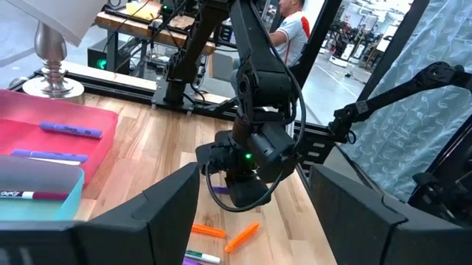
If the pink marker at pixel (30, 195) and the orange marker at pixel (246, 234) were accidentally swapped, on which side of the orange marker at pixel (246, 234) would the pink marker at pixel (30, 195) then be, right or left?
right
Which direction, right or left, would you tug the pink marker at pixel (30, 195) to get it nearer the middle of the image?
right
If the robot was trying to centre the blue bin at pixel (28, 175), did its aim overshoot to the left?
no
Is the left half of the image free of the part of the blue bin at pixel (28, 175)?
no
